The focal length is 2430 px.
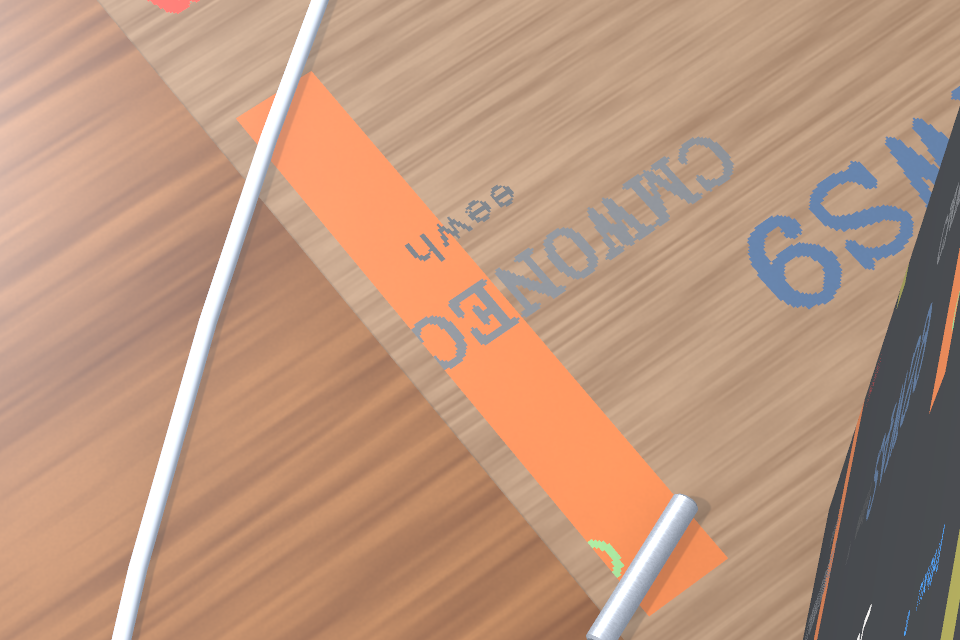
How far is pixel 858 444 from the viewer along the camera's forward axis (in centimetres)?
40.9

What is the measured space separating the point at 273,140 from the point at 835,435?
5.11 inches

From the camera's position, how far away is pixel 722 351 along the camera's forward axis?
483mm

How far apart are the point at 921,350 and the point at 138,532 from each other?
0.670 feet

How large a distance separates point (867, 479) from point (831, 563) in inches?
2.16

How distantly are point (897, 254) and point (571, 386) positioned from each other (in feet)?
0.24

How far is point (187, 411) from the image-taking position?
474 mm

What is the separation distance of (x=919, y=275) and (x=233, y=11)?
0.22 m

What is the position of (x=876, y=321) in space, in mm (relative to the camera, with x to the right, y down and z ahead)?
(79, 0, 486)

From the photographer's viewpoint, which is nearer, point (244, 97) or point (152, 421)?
point (152, 421)

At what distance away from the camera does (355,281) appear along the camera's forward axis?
0.49m

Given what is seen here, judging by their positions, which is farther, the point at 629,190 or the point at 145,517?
the point at 629,190

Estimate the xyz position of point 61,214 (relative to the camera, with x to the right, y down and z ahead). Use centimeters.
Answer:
(-8.6, -2.2, 49.8)

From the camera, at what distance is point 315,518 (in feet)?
1.53

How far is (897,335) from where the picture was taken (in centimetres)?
36.4

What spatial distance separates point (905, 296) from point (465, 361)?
136 mm

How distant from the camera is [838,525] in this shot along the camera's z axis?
41.6cm

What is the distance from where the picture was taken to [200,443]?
0.47 meters

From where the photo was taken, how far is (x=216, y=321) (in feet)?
1.59

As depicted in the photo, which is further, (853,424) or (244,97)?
(244,97)

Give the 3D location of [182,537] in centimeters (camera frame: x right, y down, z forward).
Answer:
(-5.7, 4.2, 46.6)
